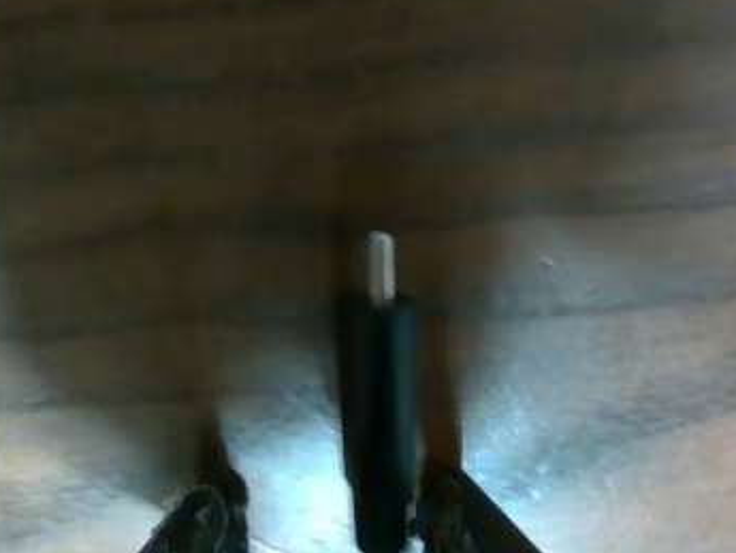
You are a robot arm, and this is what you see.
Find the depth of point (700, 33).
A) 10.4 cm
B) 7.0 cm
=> B) 7.0 cm
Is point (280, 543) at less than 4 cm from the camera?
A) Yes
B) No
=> B) No
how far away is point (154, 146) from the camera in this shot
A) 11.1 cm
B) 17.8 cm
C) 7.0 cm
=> C) 7.0 cm
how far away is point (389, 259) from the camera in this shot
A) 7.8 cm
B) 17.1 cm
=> A) 7.8 cm
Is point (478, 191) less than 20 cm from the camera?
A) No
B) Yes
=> B) Yes
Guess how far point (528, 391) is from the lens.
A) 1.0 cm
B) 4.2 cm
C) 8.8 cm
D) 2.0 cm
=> C) 8.8 cm
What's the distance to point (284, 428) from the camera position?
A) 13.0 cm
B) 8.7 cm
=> B) 8.7 cm
